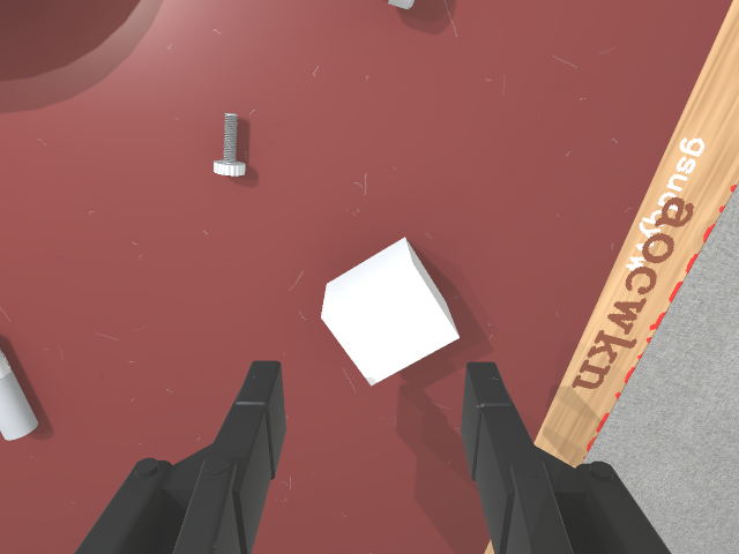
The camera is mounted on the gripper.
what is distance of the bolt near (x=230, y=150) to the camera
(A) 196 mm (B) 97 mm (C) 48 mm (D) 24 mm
(A) 196 mm

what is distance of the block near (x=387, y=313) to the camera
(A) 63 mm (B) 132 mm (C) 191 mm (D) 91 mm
(C) 191 mm

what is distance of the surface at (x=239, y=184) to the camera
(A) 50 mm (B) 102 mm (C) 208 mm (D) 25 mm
(C) 208 mm

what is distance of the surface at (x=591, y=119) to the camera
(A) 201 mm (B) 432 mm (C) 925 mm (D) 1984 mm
(A) 201 mm

